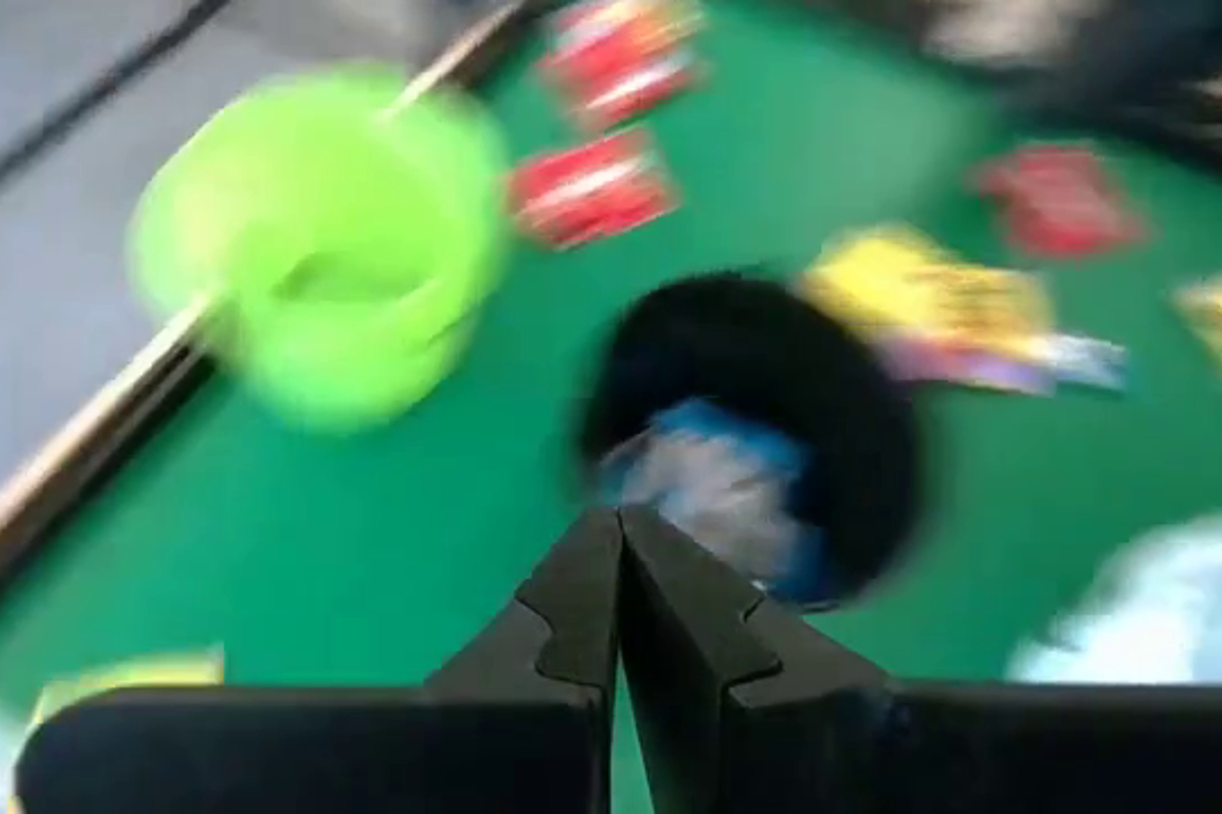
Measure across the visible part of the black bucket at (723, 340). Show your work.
Actual size ≈ 14.4 cm
Opposite edges: (612, 338), (920, 505)
Size in the image = √((920 − 612)² + (505 − 338)²) = 350 px
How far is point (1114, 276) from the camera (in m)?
0.464
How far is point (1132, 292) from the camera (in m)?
0.459
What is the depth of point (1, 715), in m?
0.334
